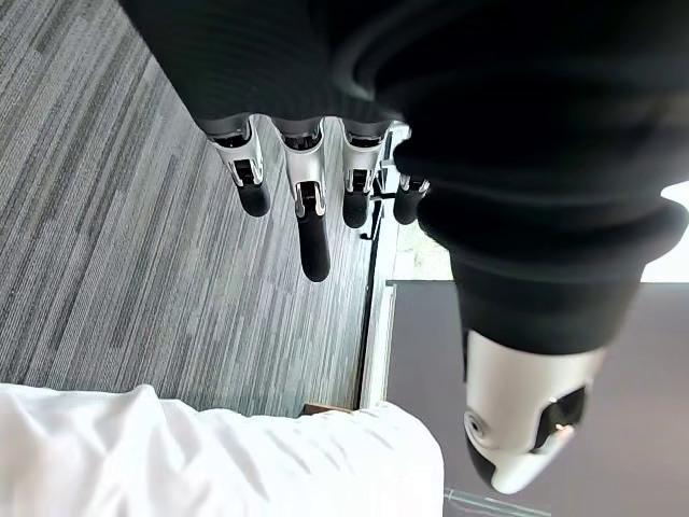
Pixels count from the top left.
What's the camera depth reading for the point at (x=270, y=239)?
962 mm
Camera-to-point at (x=269, y=464) range?
336 mm
camera to the point at (x=408, y=386) distance pls
1502 mm
What distance is the point at (x=80, y=434) from the camera at?
227 mm
